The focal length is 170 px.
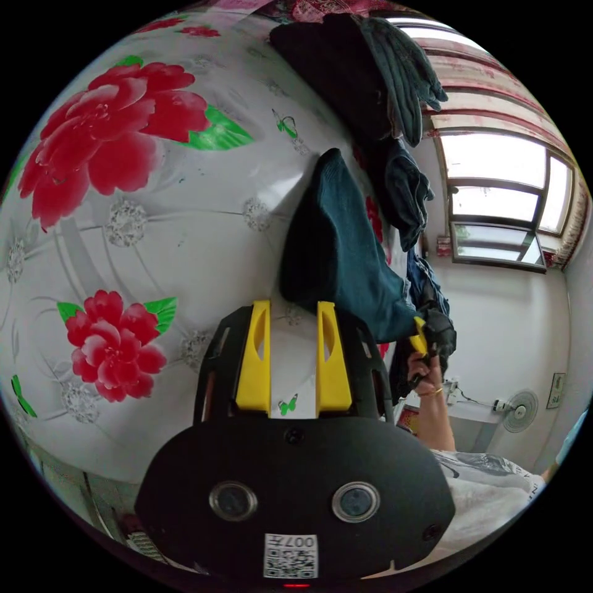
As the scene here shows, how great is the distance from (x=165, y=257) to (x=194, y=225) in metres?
0.04

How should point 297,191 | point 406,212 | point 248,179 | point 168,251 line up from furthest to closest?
point 406,212 → point 297,191 → point 248,179 → point 168,251

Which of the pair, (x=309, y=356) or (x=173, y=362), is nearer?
(x=173, y=362)

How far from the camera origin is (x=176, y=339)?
125 mm

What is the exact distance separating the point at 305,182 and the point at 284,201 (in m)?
0.06

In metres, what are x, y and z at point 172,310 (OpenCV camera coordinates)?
(-0.106, 0.007, 0.122)

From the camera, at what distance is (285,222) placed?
20.4 centimetres

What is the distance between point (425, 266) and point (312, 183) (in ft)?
4.12

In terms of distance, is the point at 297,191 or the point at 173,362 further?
the point at 297,191

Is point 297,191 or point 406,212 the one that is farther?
point 406,212

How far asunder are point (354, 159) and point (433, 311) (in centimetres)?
87.8

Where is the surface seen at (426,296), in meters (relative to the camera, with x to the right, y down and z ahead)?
(0.773, -0.033, 0.892)

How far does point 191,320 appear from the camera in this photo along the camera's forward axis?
135mm

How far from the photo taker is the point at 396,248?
2.234 ft

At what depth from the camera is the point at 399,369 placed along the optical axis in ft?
2.65

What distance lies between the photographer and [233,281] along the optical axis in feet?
0.54

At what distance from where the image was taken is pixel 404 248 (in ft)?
1.91

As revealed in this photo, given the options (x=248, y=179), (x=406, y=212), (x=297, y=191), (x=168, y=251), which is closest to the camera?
(x=168, y=251)

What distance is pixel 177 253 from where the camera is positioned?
0.12 meters

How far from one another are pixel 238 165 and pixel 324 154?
0.18 metres

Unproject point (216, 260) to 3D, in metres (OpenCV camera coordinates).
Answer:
(-0.077, -0.038, 0.148)

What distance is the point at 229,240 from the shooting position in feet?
0.51

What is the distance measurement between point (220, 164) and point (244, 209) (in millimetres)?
56
